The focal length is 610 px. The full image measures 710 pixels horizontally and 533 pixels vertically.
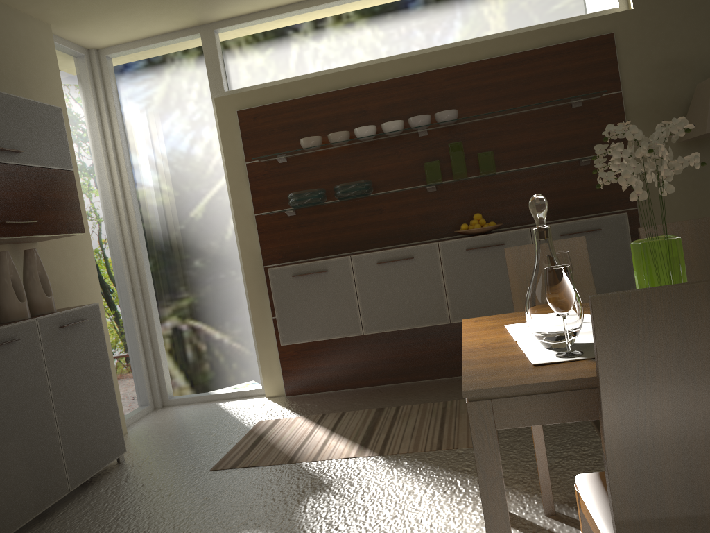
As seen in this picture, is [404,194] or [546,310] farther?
[404,194]

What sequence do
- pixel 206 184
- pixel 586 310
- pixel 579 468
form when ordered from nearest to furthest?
pixel 586 310 < pixel 579 468 < pixel 206 184

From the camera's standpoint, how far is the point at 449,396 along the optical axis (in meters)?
4.15

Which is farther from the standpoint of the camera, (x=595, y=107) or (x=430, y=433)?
(x=595, y=107)

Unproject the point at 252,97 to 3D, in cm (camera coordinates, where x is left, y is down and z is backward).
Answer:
(79, -130, -473)

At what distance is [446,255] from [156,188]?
8.14 feet

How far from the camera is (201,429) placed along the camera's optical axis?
4.32 meters

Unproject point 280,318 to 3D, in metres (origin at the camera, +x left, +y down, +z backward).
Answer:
(0.54, 0.37, -4.44)

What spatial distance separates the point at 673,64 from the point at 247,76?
3.09 metres

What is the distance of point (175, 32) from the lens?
4.89 metres

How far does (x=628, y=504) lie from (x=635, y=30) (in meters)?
3.92

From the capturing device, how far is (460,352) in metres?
4.58

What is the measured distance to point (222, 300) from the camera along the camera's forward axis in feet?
16.5

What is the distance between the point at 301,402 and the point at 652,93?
10.9 ft

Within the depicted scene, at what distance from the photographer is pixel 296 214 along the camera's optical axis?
4.71 meters

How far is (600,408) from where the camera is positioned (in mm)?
1188

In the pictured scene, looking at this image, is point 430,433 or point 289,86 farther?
point 289,86

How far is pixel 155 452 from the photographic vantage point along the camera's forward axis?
156 inches

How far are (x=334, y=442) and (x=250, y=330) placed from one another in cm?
167

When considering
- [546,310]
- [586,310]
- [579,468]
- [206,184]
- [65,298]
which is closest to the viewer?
[546,310]

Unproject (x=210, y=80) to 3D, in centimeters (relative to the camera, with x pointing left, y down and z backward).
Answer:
(115, -148, -488)

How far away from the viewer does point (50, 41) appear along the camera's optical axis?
4344mm

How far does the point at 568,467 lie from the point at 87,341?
2767 mm
